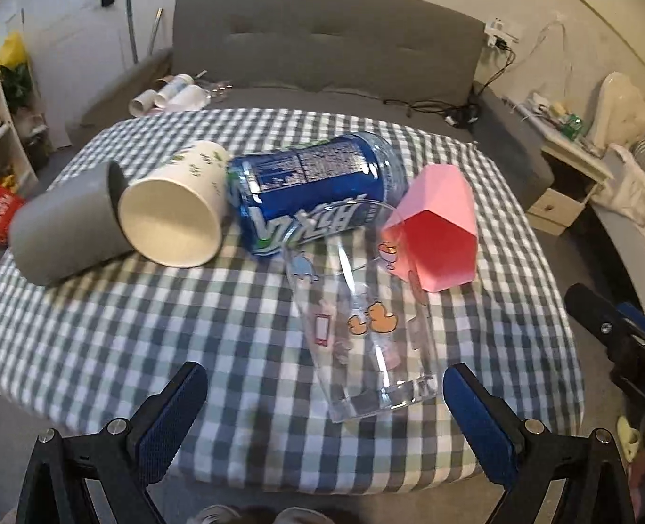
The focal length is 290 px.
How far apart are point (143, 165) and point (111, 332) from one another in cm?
19.4

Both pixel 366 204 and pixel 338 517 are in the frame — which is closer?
pixel 366 204

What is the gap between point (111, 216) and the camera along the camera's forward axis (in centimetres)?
14.7

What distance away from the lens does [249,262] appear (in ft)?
0.640

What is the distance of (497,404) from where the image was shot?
7.1cm

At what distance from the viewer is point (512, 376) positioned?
0.160 m

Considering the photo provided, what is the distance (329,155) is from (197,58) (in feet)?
3.560

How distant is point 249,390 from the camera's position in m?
0.143

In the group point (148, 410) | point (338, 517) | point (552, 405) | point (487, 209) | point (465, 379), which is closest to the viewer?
point (148, 410)

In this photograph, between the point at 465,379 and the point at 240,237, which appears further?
the point at 240,237

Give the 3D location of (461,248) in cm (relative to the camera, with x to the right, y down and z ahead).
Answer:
(8.5, -0.9, 16.3)

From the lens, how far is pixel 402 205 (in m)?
0.190

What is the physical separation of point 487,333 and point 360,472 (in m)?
0.129

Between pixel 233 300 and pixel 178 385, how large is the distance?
0.097 metres

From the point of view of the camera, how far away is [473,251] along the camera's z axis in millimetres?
159

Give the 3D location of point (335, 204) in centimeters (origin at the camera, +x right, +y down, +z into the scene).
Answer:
(0.8, -3.5, 17.3)

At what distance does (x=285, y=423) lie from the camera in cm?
13.4

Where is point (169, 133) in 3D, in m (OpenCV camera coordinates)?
(-0.189, -0.163, 0.300)

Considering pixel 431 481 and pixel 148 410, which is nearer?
pixel 148 410

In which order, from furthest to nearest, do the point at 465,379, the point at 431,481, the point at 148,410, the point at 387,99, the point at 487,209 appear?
1. the point at 387,99
2. the point at 487,209
3. the point at 431,481
4. the point at 465,379
5. the point at 148,410

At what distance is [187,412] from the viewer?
0.269 feet

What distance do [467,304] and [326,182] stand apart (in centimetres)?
13.0

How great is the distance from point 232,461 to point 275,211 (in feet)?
0.446
